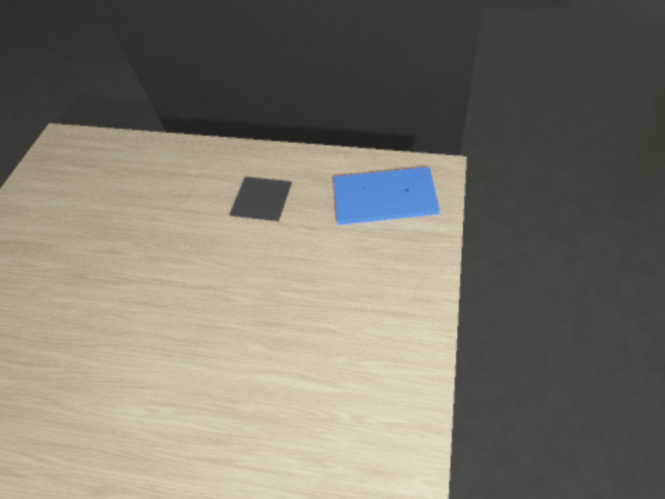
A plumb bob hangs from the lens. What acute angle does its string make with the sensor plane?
56°

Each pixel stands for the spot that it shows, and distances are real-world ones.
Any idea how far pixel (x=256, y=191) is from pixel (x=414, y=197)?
310 millimetres

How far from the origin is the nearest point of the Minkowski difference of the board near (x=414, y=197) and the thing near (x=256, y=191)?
85 millimetres

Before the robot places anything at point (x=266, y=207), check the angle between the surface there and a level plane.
0°

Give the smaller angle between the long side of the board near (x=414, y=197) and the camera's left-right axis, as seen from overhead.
3°

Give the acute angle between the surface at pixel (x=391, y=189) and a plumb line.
90°

